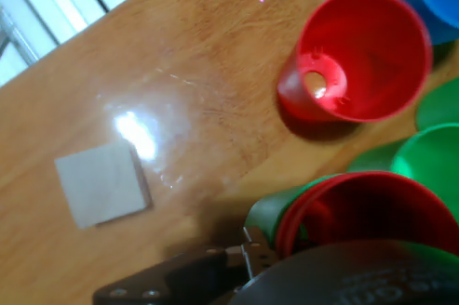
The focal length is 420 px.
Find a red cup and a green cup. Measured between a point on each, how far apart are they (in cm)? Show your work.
Red cup: pixel (362, 46), depth: about 29.4 cm
Green cup: pixel (439, 157), depth: about 29.4 cm
Gap in the image plane: about 9.4 cm
Depth gap = 29.4 - 29.4 = 0.0 cm
Straight-line distance = sqrt(gap in the image plane^2 + depth gap^2) = sqrt(9.4^2 + 0.0^2) = 9.4 cm
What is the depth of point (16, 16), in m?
0.330
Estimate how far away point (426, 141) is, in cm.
28.6
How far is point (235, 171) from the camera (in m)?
0.328
